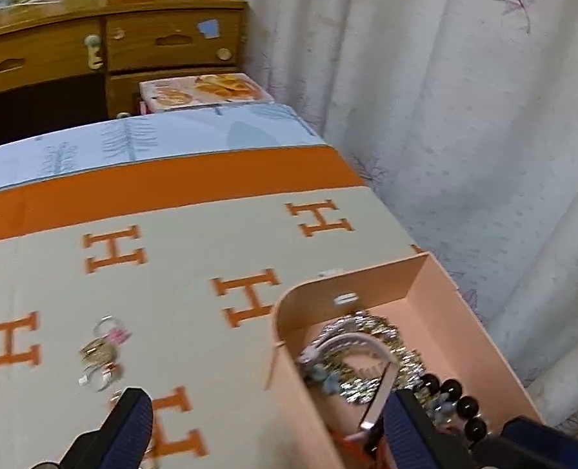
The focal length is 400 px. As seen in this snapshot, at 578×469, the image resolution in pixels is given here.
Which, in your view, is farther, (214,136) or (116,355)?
(214,136)

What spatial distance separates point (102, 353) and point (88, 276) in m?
0.069

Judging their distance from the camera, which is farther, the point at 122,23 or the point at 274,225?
the point at 122,23

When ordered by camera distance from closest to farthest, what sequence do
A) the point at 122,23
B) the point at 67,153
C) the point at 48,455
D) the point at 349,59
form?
1. the point at 48,455
2. the point at 67,153
3. the point at 349,59
4. the point at 122,23

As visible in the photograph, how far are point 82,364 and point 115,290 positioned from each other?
0.204ft

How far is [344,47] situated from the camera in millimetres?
549

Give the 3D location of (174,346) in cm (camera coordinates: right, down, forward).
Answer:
(-7.1, 6.9, 23.3)

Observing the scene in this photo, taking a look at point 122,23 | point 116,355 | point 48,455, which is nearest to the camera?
point 48,455

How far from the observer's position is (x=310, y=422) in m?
0.171

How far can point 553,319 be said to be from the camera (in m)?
0.292

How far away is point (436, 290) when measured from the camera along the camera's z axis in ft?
0.851

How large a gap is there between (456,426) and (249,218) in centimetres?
22.7

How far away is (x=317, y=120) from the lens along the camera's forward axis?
0.717 m

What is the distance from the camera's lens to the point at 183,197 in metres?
0.343

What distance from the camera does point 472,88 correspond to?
1.137 feet

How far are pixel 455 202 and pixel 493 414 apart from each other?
26.5 centimetres

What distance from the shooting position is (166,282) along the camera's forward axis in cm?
27.0

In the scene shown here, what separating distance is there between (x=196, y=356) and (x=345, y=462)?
0.360ft

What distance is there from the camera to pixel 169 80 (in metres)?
0.808

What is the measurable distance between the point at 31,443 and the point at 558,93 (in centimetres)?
49.2

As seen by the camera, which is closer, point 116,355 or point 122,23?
point 116,355

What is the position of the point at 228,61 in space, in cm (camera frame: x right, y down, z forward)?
(-15.0, -45.6, 95.8)

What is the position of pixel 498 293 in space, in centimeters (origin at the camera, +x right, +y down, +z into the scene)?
(25.7, 6.3, 43.4)
